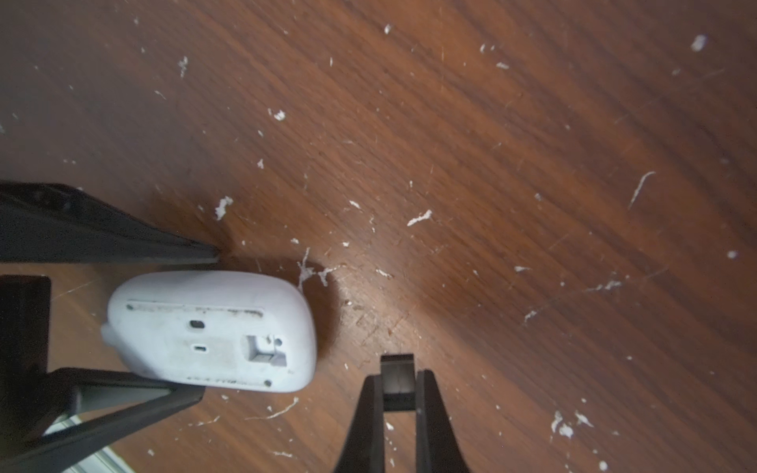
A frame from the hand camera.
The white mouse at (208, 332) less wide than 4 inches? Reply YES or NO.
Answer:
YES
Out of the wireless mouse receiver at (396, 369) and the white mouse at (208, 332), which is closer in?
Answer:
The wireless mouse receiver
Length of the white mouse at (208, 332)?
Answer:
Roughly 4.2 inches
